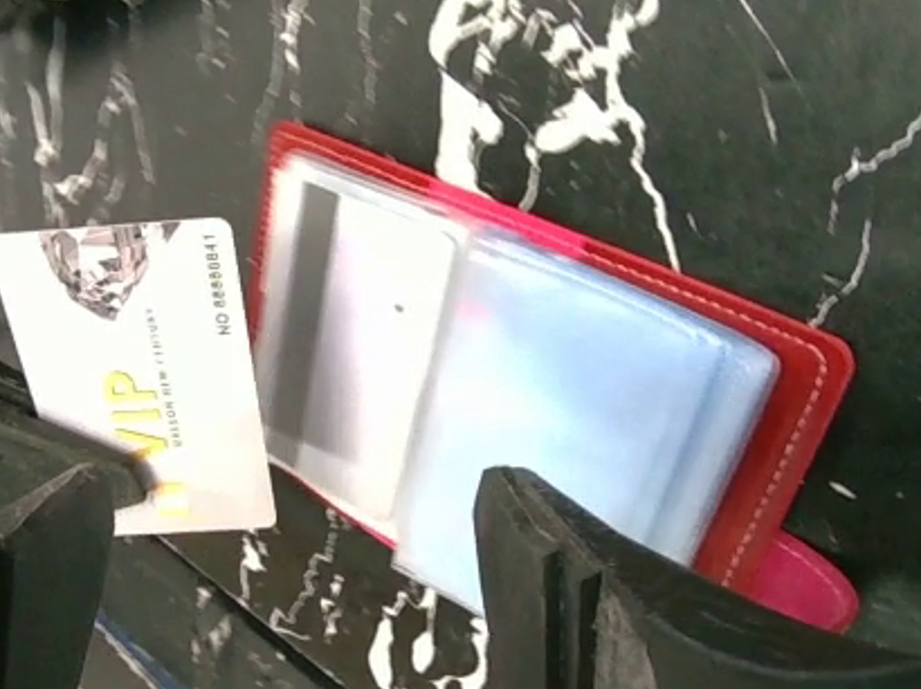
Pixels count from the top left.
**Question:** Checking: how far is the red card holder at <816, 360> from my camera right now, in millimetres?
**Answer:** 161mm

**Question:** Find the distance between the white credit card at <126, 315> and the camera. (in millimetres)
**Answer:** 198mm

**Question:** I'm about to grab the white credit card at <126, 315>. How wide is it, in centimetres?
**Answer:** 5.3cm

